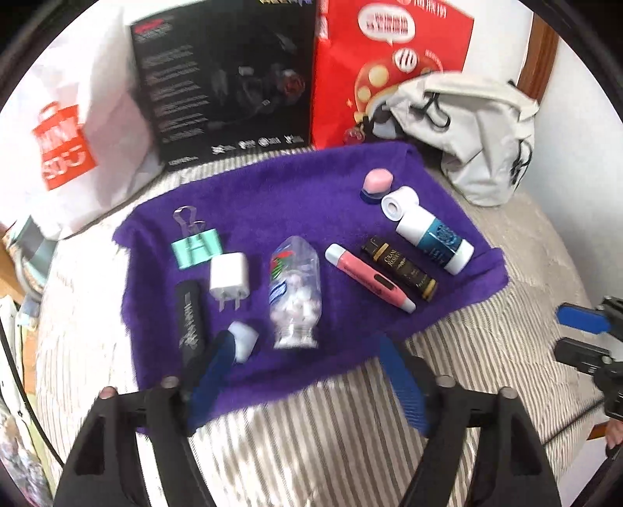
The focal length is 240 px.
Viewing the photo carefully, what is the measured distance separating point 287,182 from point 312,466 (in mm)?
271

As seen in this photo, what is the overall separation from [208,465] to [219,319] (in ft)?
0.403

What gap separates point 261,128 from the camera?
270mm

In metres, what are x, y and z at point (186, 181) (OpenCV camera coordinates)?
(-0.163, -0.120, 0.275)

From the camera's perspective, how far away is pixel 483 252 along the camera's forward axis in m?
0.196

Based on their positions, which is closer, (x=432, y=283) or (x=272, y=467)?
(x=272, y=467)

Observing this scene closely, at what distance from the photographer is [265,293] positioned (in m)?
0.196

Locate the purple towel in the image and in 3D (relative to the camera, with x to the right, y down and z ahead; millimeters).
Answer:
[273,187], at (-38, -91, 249)

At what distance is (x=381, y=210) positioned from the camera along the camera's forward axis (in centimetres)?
25.0

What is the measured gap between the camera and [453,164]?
0.832 feet

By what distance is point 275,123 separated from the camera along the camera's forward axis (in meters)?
0.269

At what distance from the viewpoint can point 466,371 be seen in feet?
0.548

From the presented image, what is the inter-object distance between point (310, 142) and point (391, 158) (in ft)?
0.394

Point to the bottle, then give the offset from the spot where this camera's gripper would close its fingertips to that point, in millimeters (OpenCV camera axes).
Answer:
(294, 291), offset (-9, -21, 35)

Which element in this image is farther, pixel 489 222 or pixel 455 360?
pixel 489 222

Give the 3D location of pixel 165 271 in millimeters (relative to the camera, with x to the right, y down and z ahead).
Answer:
(-135, 1, 198)

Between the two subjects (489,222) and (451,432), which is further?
(489,222)

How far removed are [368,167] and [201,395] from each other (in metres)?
0.288

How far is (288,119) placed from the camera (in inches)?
10.55
